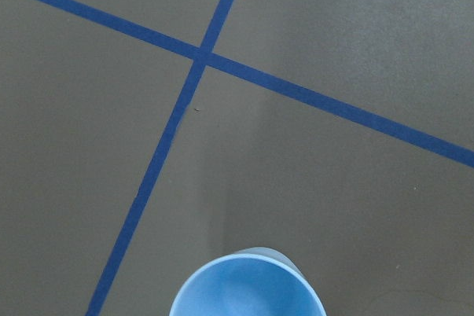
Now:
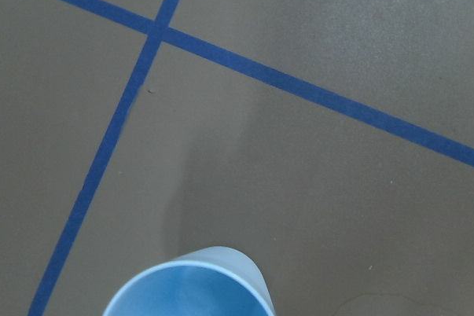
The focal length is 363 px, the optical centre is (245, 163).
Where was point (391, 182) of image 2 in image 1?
[415, 188]
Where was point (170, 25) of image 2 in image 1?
[213, 51]
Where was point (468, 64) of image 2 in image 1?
out of view
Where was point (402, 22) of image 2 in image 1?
[421, 45]
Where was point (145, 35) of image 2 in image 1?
[191, 60]
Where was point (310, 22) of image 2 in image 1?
[338, 47]
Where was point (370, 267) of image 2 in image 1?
[397, 265]
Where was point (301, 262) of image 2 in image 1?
[334, 261]
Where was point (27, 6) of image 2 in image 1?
[87, 37]
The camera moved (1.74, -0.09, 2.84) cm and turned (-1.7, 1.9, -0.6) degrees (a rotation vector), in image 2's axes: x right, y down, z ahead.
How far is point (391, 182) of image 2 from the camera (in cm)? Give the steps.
In image 1: (415, 188)
Lens distortion: small
With the camera's turn undone = (415, 188) rotated by (1.7, -1.9, 0.6) degrees = (400, 179)
Parallax in x = 400 − 391 = 9 px, too small to triangulate
Depth by eye ≈ 21.9 cm
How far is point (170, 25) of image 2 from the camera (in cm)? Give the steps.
In image 1: (213, 51)
Lens distortion: small
With the camera's turn undone = (213, 51) rotated by (1.7, -1.9, 0.6) degrees = (202, 38)
Parallax in x = 202 − 170 = 32 px
Pixels from centre = 202 − 245 = -43 px
Depth = (focal length × move right − pixels from centre × move ahead) ÷ parallax = (363 × 1.74 − (-43) × 2.84) ÷ 32 = (631.62 − (-122.12)) ÷ 32 = 753.74 ÷ 32 = 23.6 cm
